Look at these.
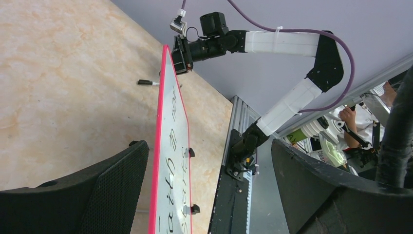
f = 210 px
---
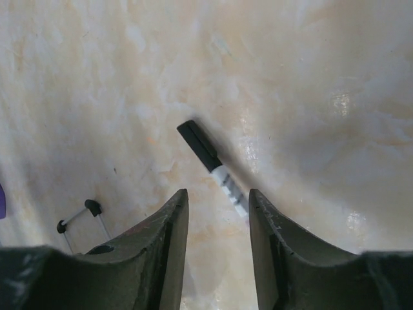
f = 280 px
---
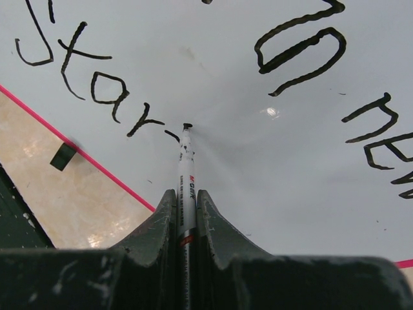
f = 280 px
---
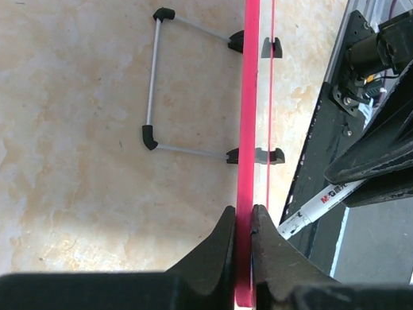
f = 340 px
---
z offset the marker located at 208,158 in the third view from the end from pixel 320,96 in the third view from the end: 51 millimetres.
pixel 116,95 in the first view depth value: 535 millimetres.
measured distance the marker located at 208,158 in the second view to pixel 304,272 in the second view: 141 millimetres.
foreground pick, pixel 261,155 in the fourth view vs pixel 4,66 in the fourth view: Pixel 4,66 in the fourth view.
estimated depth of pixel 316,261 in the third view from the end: 60 millimetres.
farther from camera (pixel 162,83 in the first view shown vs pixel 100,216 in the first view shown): Pixel 162,83 in the first view shown.
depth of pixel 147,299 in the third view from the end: 68 millimetres.
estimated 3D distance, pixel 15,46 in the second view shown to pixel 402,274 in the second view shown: 460 millimetres.
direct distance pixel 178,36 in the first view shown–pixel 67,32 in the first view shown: 285 millimetres.
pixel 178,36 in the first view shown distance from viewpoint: 593 millimetres.
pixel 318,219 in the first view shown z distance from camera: 83 millimetres.
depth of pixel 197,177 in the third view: 210 millimetres.
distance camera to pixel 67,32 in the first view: 538 millimetres.
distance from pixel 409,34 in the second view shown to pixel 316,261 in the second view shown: 102 millimetres.
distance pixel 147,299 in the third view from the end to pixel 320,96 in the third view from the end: 117 millimetres.
